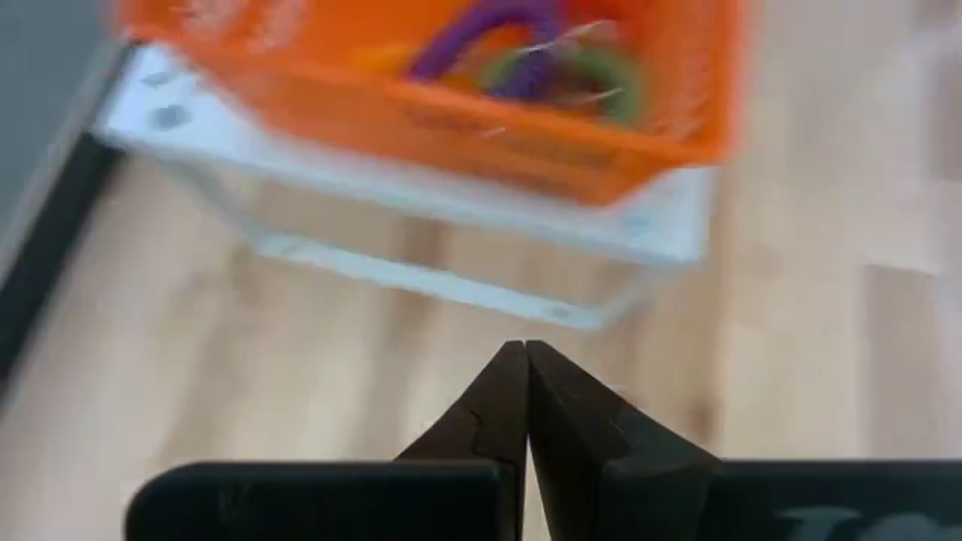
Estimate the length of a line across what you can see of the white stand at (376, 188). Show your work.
Physical span ≈ 21.6 cm
Endpoints: (95, 127), (697, 259)
Span in the image = √((697 − 95)² + (259 − 127)²) = 616 px
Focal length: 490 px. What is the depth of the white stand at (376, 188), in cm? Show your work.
Distance from the camera = focal length × physical span ÷ span in the image = 490 × 21.6 ÷ 616 = 17.2 cm
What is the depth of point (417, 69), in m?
0.159
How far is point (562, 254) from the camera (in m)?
0.308
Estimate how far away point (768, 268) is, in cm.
30.8
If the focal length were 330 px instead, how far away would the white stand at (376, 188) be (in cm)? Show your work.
Distance from the camera = focal length × physical span ÷ span in the image = 330 × 21.6 ÷ 616 = 11.6 cm
